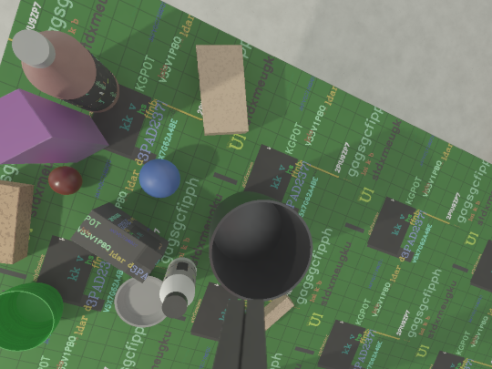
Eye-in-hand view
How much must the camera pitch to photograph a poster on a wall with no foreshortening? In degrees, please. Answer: 82
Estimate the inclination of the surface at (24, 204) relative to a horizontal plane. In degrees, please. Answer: 90
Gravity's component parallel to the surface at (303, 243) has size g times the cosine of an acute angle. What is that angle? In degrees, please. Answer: 0
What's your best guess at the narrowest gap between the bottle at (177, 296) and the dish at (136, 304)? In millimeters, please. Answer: 5
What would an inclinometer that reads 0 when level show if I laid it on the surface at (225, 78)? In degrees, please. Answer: 0
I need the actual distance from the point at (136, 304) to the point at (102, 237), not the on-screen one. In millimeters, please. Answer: 151
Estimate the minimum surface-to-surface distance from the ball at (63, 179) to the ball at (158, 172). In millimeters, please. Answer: 79
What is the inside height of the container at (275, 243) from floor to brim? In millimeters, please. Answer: 148
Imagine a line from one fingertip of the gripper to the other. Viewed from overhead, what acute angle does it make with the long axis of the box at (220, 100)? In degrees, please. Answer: 86
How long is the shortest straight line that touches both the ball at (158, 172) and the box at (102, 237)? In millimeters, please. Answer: 48
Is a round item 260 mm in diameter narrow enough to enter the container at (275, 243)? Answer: nope
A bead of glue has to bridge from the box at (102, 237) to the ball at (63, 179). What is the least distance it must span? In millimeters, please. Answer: 40
